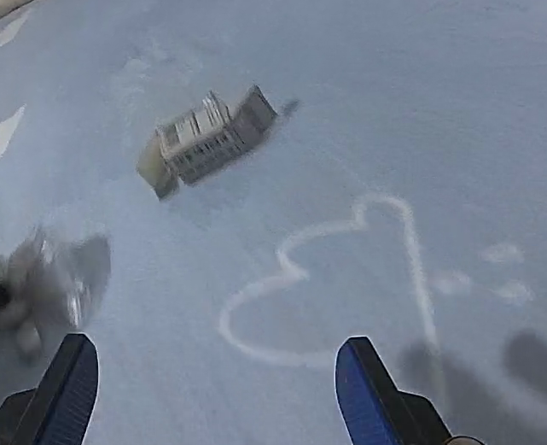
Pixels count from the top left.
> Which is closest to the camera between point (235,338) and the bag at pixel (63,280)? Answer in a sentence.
Out of point (235,338) and the bag at pixel (63,280), closest to the camera is point (235,338).
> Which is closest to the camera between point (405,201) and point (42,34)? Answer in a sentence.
Out of point (405,201) and point (42,34), closest to the camera is point (405,201).
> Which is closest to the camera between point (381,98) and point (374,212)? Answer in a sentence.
Out of point (381,98) and point (374,212), closest to the camera is point (374,212).
